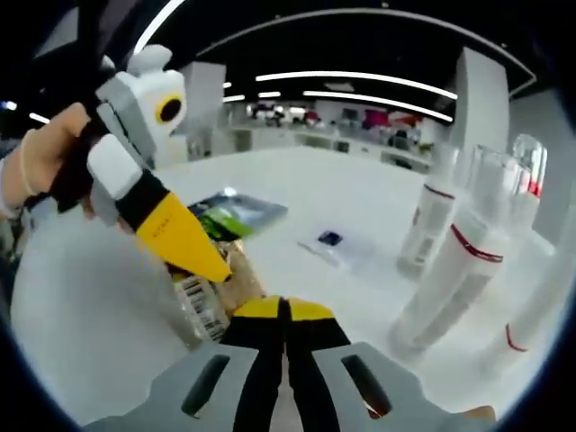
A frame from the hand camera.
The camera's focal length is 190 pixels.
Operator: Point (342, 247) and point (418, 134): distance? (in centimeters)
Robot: About 492.9 cm
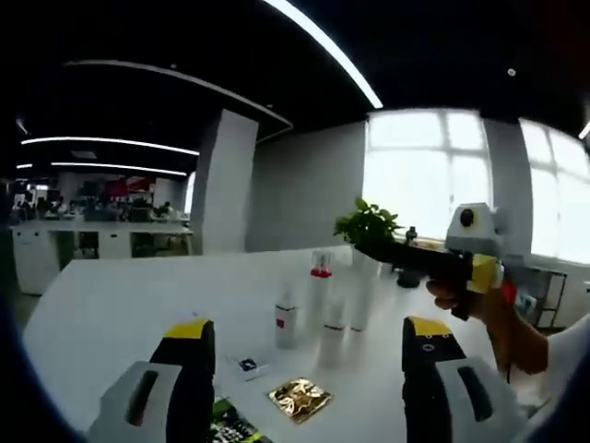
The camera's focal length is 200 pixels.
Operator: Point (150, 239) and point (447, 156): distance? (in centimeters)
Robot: About 500.8 cm
